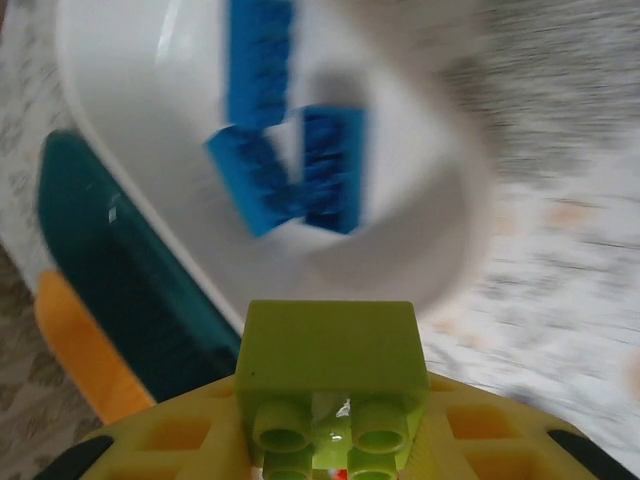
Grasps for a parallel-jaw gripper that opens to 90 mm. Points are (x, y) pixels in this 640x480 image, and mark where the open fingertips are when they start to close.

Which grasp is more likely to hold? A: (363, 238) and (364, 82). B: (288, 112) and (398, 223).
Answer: A

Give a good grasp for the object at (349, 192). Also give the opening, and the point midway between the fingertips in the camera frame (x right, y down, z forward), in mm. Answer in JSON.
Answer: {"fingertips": [[288, 153], [404, 177]], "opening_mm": 73, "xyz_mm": [10, -41, 213]}

